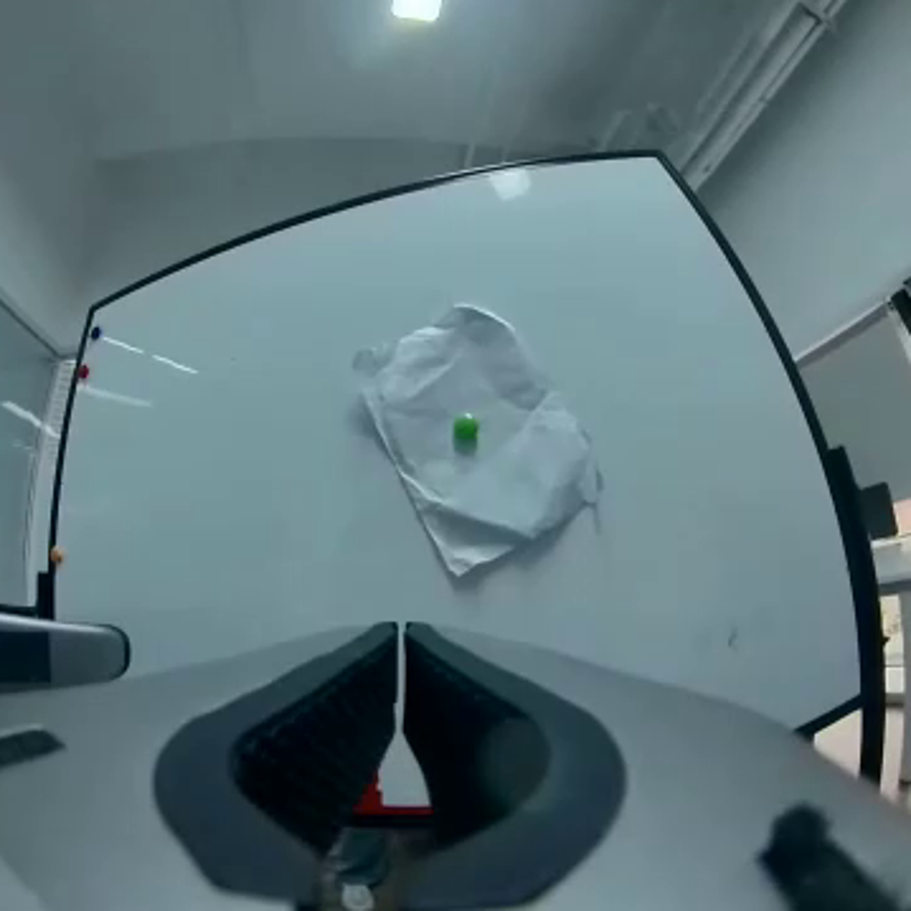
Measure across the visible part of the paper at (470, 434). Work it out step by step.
Physical size ≈ 20.6 cm
Edge pixels: (399, 469), (556, 393)
Size in the image = √((556 - 399)² + (469 - 393)²) = 174 px
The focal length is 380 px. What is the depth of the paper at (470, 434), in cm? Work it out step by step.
Distance = focal length · physical size / size in the image = 380 · 20.6 / 174 = 45.0 cm
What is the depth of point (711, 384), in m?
0.364
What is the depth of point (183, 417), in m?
0.547
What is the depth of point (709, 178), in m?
1.454
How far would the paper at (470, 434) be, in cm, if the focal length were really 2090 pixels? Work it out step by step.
Distance = focal length · physical size / size in the image = 2090 · 20.6 / 174 = 247.4 cm
